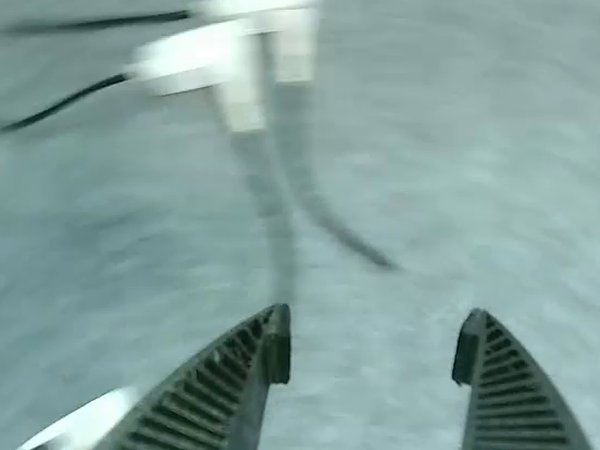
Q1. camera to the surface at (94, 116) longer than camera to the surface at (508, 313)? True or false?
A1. true

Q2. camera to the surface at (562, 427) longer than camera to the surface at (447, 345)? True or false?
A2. false

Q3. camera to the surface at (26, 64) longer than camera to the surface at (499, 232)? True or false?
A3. true

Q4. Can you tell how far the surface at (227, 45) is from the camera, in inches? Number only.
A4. 10.2

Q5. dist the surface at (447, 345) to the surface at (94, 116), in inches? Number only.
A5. 8.9

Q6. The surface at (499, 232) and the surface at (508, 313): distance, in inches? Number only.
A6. 1.7

